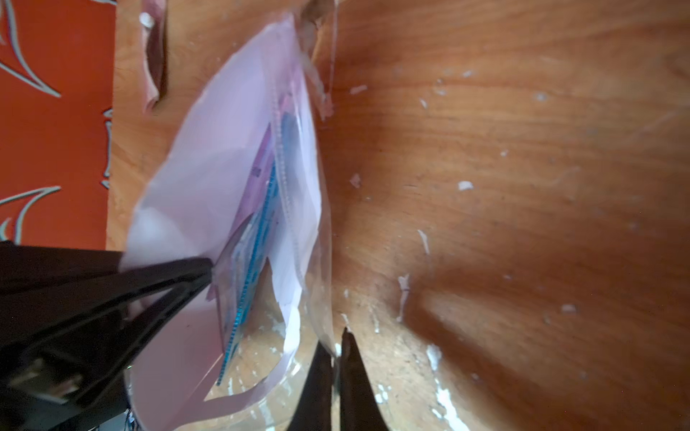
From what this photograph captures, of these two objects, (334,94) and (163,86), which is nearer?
(334,94)

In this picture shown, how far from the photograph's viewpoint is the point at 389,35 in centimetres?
11.2

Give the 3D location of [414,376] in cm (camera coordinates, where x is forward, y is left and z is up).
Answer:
(10.6, -3.4, -6.8)

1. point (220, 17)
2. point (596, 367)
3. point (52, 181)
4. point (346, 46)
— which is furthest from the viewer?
point (52, 181)

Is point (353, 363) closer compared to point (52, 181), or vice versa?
point (353, 363)

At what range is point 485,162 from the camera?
0.292 ft

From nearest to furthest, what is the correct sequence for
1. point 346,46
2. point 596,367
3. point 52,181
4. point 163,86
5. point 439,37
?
point 596,367 < point 439,37 < point 346,46 < point 163,86 < point 52,181

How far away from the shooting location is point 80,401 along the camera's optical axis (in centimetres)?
10.6

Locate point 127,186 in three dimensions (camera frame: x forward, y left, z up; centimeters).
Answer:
(40.5, 35.2, 3.7)

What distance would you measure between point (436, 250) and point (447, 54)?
2.91 inches

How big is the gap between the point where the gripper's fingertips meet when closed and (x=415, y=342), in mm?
35

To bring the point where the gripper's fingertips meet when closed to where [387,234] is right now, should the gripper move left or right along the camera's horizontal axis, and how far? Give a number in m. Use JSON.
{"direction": "right", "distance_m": 0.023}

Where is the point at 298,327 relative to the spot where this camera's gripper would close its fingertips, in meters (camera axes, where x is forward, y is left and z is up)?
(0.053, 0.025, -0.016)

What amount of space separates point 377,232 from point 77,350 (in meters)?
0.135

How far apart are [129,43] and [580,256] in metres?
0.584

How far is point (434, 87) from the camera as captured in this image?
10.0 centimetres

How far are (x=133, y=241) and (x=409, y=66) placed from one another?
15.0 cm

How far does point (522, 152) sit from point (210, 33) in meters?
0.263

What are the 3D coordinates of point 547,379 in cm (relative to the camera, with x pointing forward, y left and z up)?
(7.9, -6.9, -5.2)

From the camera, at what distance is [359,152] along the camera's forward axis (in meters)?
0.122

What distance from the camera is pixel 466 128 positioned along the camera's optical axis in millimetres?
93

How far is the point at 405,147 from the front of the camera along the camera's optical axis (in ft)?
0.352

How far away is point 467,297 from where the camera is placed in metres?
0.093

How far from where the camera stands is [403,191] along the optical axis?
4.26 inches

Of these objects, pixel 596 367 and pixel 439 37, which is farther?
pixel 439 37

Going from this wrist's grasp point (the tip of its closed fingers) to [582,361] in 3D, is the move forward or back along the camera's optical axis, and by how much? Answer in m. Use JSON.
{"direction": "back", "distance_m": 0.021}

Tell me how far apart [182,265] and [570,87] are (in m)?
0.174
